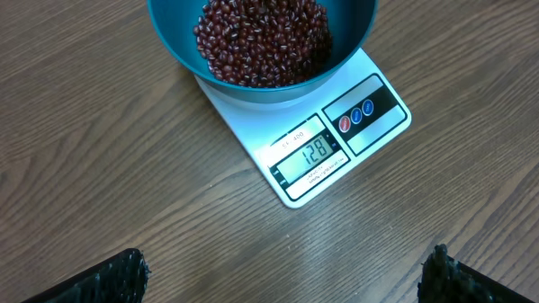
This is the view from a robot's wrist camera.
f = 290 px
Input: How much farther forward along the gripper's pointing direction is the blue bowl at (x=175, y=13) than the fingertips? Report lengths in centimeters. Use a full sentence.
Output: The forward offset of the blue bowl at (x=175, y=13) from the gripper's fingertips along the gripper's axis is 19.2 centimeters.
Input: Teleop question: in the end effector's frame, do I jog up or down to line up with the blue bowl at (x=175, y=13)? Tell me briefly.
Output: Shift up.
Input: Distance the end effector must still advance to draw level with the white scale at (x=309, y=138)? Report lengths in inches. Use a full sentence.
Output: The forward offset of the white scale at (x=309, y=138) from the gripper's fingertips along the gripper's axis is 7.3 inches.
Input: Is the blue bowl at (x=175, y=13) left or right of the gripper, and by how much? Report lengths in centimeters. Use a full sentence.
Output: For the fingers to line up with the blue bowl at (x=175, y=13), the hand should shift 9.2 centimeters left.
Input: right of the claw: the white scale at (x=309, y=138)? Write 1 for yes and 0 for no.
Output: 1
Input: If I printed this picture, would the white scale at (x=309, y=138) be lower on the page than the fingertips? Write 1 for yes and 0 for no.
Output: 0.
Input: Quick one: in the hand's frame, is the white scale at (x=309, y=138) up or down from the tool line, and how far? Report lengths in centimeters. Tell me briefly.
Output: The gripper should go 2.7 centimeters down.
